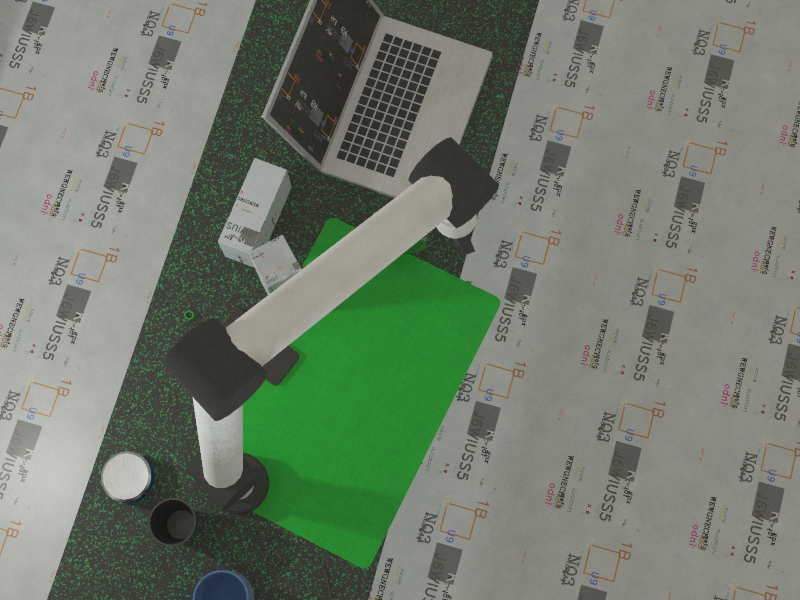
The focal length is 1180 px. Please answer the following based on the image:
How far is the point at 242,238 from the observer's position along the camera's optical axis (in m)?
2.037

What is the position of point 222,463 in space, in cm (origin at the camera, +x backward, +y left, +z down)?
(-163.9, 24.6, 22.6)

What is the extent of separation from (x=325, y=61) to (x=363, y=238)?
782 mm

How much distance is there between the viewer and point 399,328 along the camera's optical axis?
2.097 metres

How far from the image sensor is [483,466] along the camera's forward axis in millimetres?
2713

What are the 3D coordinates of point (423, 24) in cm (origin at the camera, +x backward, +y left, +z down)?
(-223.7, -4.4, -52.1)

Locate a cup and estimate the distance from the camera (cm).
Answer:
(172, 522), 201.1 cm

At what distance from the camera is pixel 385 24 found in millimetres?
2223

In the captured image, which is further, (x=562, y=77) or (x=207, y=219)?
(x=562, y=77)

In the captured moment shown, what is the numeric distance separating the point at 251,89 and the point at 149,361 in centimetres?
54.1

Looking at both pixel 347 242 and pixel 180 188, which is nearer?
pixel 347 242

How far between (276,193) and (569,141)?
3.524ft

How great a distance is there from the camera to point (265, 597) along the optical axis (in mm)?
1987

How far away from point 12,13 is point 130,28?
0.990 feet

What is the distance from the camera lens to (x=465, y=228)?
1.627 meters

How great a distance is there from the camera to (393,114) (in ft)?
7.150

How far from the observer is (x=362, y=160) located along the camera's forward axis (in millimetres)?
2158

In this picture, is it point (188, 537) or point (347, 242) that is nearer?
point (347, 242)
